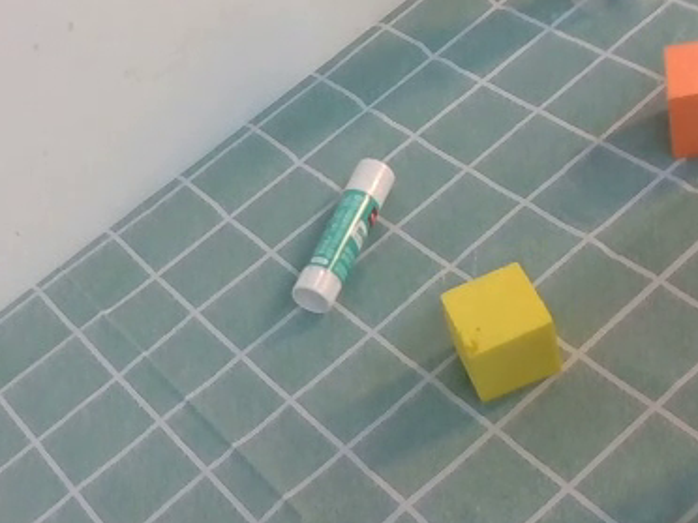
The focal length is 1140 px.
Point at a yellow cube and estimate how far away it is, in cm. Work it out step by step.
Pixel: (501, 327)
Edges: (480, 278), (526, 385)
Span in pixels = √((526 - 480)² + (385 - 278)²) = 116 px
True span ≈ 4.7 cm
Depth = focal length · true span / span in pixels = 1140 · 4.7 / 116 = 46.2 cm
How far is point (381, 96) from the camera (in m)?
0.61
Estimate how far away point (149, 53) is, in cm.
57.1
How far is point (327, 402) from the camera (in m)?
0.49
